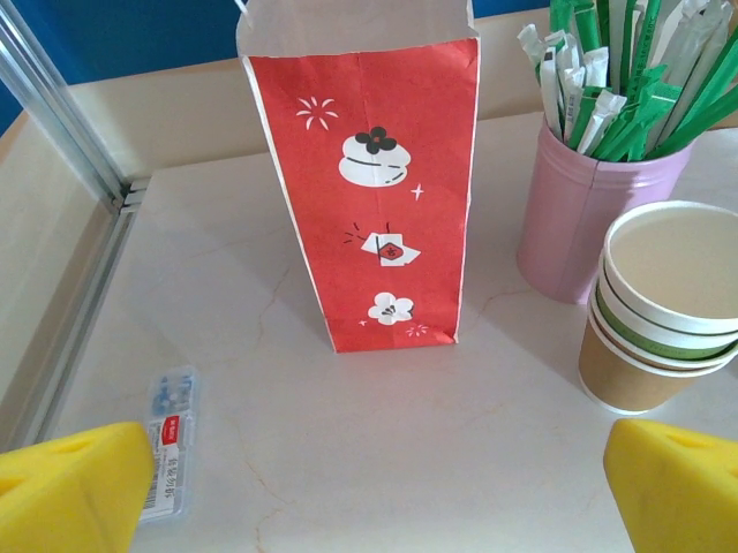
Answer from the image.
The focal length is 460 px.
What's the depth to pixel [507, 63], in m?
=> 0.566 meters.
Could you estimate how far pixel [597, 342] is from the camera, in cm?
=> 29.6 centimeters.
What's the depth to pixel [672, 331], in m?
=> 0.237 meters.
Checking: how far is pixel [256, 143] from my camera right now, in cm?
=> 62.6 centimeters.
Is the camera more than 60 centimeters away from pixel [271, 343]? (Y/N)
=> N.
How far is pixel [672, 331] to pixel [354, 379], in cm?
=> 23.9 centimeters.
